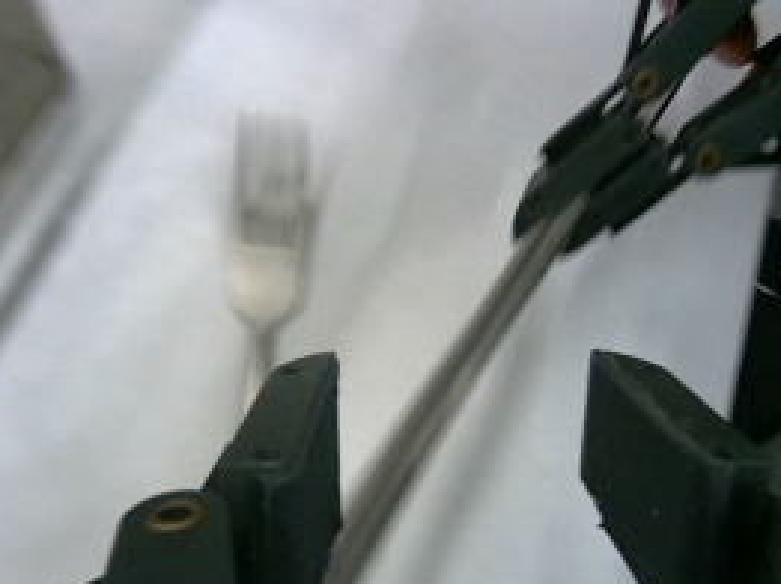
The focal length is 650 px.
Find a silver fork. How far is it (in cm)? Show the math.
Position in the image: (263, 260)
Edge pixels: (225, 257), (305, 265)
Size in pixels = sqrt((305 - 225)**2 + (265 - 257)**2) = 80 px
Actual size ~ 2.5 cm
Depth = focal length * actual size / size in pixels = 650 * 2.5 / 80 = 20.3 cm
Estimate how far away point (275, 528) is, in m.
0.070
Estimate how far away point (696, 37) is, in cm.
13.5
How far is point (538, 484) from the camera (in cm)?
20.0
